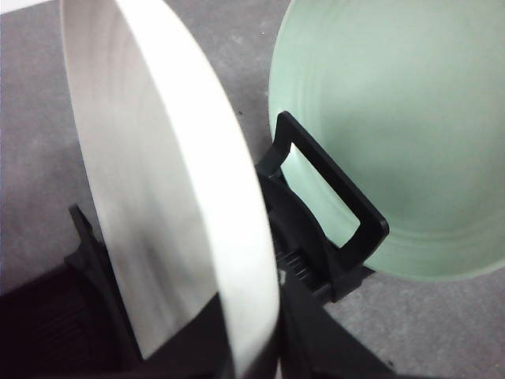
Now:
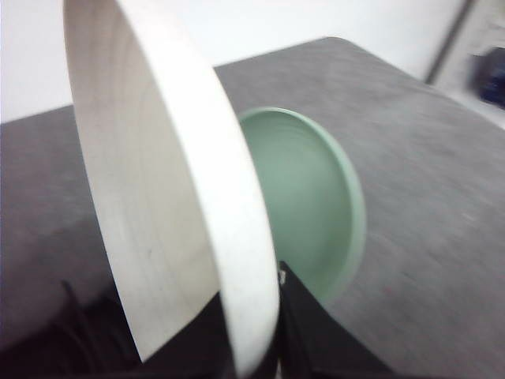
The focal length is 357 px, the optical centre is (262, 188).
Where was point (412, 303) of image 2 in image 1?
out of view
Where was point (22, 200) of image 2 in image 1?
[42, 104]
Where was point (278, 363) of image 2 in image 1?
on the gripper
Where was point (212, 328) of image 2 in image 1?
on the gripper
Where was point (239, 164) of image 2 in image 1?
moved
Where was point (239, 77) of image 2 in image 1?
out of view
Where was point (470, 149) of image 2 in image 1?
out of view
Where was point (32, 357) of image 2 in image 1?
[47, 304]
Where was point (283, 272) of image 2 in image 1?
on the gripper
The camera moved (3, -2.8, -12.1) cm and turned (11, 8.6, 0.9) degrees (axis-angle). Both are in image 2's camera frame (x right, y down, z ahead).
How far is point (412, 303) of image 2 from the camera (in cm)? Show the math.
In image 1: out of view, so can't triangulate
Depth by eye ≈ 41.4 cm
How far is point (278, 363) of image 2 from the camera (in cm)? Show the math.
In image 1: it moves with the camera, so can't triangulate
Depth by eye ≈ 9.2 cm
